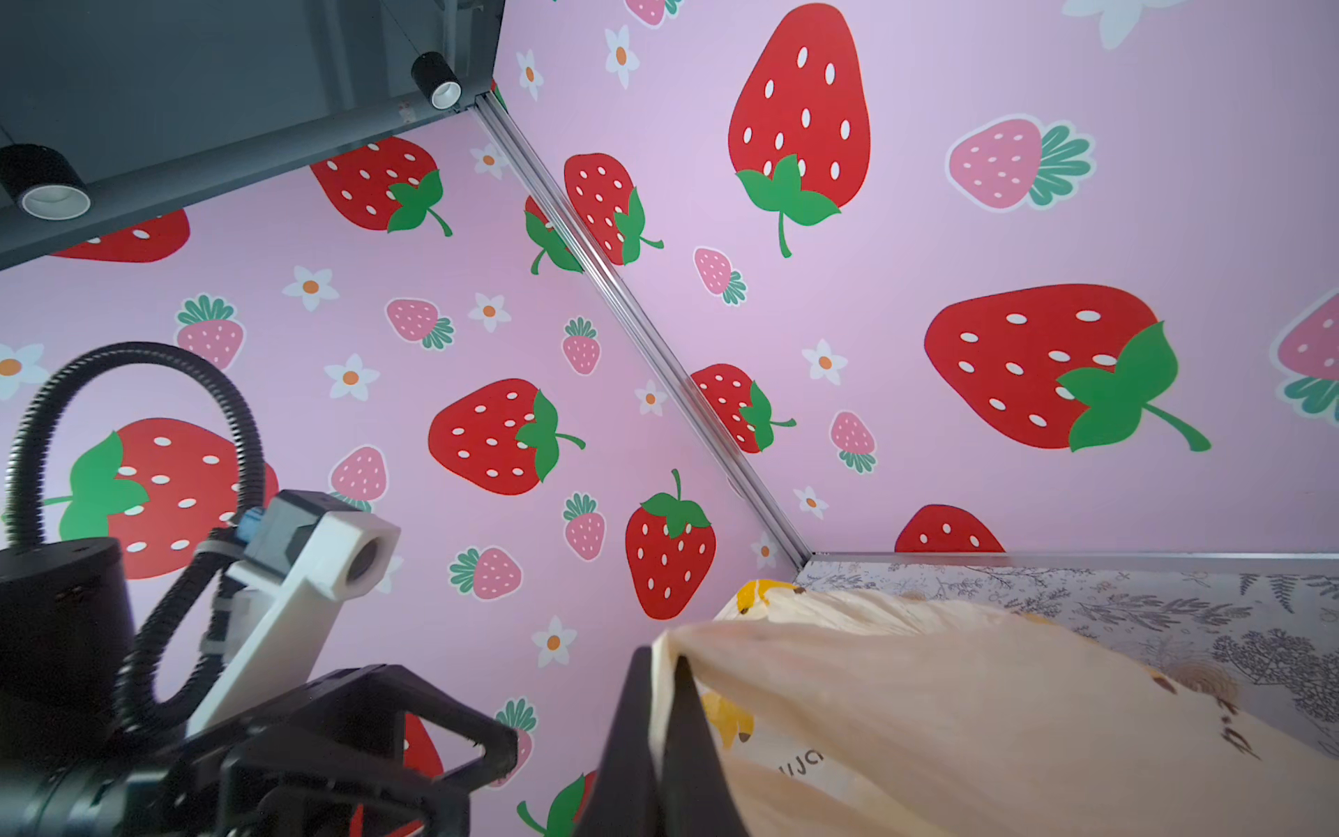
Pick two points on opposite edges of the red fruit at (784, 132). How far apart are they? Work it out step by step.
True size ~ 15.9 cm
Edge pixels: (728, 143), (868, 117)
Size in pixels = sqrt((868 - 728)**2 + (143 - 117)**2) = 142 px
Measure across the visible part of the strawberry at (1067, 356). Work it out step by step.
True size ~ 15.5 cm
Edge pixels: (1067, 447), (1068, 284)
Size in pixels = sqrt((1068 - 1067)**2 + (447 - 284)**2) = 163 px
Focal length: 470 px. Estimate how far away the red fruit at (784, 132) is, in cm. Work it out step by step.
Depth = focal length * true size / size in pixels = 470 * 15.9 / 142 = 52.6 cm
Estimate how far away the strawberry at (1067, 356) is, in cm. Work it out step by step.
Depth = focal length * true size / size in pixels = 470 * 15.5 / 163 = 44.7 cm
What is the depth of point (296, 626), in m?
0.196
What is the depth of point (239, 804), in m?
0.150
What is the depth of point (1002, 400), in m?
0.488
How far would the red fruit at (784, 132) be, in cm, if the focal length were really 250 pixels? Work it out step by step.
Depth = focal length * true size / size in pixels = 250 * 15.9 / 142 = 28.0 cm
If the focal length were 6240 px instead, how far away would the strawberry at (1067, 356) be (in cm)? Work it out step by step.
Depth = focal length * true size / size in pixels = 6240 * 15.5 / 163 = 593.4 cm
